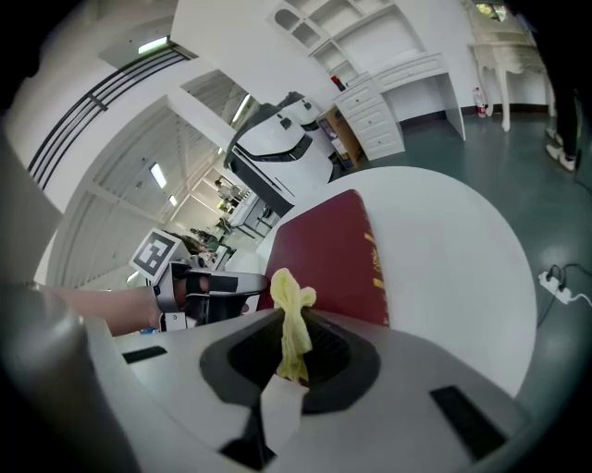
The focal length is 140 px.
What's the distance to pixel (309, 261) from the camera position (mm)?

165

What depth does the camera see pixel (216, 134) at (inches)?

51.6

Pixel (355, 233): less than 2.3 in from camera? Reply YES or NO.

NO

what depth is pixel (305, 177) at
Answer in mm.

1059

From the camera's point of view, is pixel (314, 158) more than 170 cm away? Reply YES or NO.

NO

